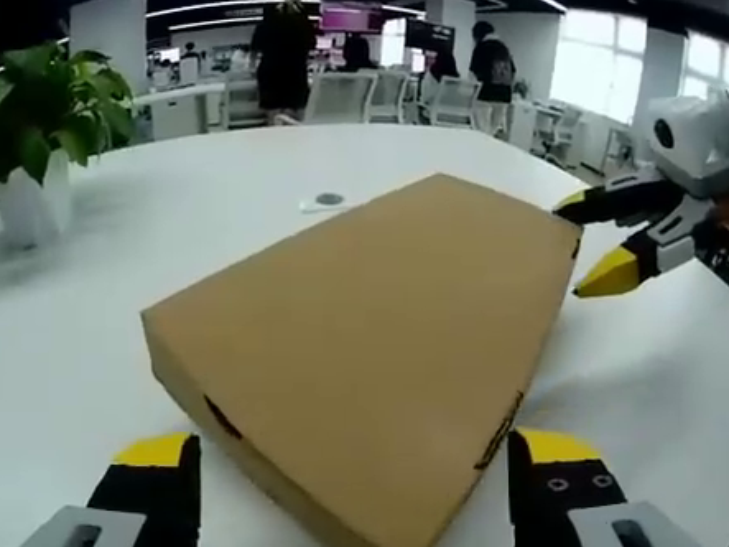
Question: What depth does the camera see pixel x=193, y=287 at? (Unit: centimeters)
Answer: 14.5 cm.

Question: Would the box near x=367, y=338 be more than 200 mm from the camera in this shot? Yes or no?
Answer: No.

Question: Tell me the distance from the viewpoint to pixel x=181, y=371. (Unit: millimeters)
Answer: 113 mm.

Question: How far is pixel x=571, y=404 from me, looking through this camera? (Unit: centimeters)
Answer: 21.6 cm.

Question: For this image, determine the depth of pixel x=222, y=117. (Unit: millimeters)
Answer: 2676 mm.

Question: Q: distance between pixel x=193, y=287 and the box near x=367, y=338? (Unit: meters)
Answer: 0.082 m.

